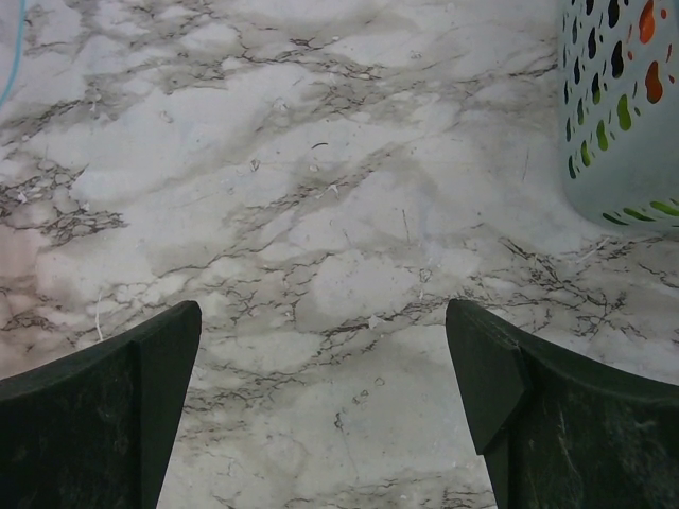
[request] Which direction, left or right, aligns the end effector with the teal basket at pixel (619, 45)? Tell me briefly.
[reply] Right, that's it.
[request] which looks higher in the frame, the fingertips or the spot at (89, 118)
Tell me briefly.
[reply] In the frame, the spot at (89, 118) appears higher than the fingertips.
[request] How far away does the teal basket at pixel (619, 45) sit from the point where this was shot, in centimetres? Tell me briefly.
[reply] Maybe 16.2cm.
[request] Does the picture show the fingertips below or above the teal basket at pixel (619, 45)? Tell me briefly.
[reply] In the picture, the fingertips are below the teal basket at pixel (619, 45).
